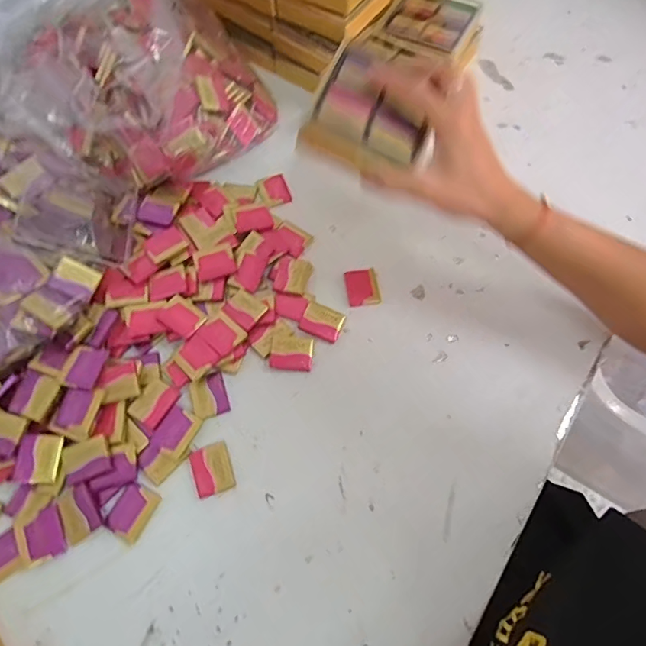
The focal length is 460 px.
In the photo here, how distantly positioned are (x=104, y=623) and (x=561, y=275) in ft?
1.520

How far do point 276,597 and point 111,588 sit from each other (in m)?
0.131

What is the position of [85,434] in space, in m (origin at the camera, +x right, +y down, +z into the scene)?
(-0.208, 0.098, 0.403)

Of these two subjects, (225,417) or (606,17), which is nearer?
(225,417)

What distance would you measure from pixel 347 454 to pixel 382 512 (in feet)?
0.180

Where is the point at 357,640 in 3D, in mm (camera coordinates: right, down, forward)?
(26, 237, 344)

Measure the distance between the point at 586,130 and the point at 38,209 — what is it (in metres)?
0.625

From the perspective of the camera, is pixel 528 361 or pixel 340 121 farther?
pixel 528 361

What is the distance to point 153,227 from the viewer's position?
0.491 m

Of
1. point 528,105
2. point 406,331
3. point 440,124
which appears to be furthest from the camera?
point 528,105

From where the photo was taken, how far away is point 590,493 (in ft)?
2.641

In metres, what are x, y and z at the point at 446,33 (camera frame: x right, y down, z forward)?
(0.147, -0.344, 0.548)

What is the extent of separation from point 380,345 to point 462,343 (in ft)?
0.260

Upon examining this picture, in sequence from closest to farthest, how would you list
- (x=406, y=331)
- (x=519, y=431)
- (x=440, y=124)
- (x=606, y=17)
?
(x=440, y=124)
(x=519, y=431)
(x=406, y=331)
(x=606, y=17)

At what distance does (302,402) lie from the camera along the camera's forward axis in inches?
16.60

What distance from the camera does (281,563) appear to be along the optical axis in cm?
36.6

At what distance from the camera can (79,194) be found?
47.2 cm

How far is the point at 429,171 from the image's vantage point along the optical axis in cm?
36.8

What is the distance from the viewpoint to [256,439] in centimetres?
41.0

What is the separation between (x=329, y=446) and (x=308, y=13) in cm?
48.2

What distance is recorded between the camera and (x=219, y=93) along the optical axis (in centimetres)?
51.0

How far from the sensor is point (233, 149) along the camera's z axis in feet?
1.756

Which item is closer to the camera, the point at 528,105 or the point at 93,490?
the point at 93,490
